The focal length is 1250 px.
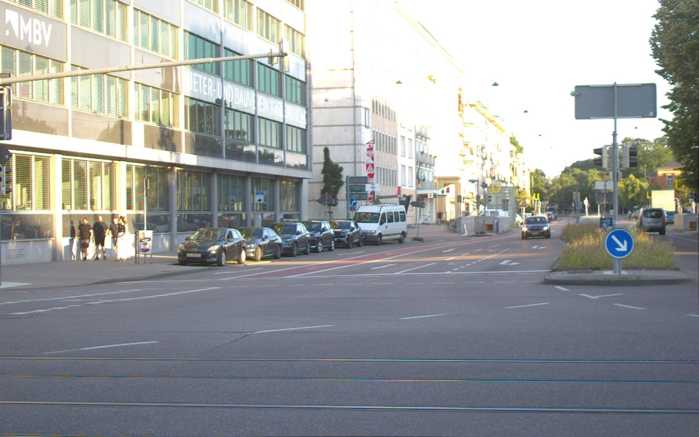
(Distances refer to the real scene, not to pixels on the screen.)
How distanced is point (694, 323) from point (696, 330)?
106 centimetres

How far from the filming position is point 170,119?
194 ft

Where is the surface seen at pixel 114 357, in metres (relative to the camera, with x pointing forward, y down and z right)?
(13.30, 1.51, -2.48)

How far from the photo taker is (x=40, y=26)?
45.2 metres

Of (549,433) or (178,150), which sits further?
(178,150)

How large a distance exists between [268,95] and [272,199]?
6.24 m

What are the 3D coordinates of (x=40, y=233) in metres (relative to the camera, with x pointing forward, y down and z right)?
(46.14, 0.73, -11.34)

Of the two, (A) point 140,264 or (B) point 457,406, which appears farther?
(A) point 140,264

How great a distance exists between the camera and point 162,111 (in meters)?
57.9

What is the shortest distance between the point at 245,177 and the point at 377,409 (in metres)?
66.3

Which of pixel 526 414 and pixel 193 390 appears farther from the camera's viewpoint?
pixel 193 390

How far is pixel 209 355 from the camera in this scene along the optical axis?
13.3m

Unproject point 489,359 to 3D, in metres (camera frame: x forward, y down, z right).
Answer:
(12.61, 1.46, 1.44)

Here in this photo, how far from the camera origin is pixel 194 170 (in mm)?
63771

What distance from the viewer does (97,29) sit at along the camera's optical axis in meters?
50.4

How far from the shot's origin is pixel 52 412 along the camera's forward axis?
31.2 feet

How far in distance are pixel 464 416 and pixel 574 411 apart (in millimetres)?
850

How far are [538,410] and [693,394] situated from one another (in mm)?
1441

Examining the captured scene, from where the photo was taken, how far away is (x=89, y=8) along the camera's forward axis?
1966 inches

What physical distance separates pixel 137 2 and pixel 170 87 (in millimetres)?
5256

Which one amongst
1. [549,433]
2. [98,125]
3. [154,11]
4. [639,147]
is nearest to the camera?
[549,433]

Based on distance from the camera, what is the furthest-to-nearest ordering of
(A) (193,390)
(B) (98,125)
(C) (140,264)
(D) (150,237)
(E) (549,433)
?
(B) (98,125)
(D) (150,237)
(C) (140,264)
(A) (193,390)
(E) (549,433)

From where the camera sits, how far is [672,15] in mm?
71322
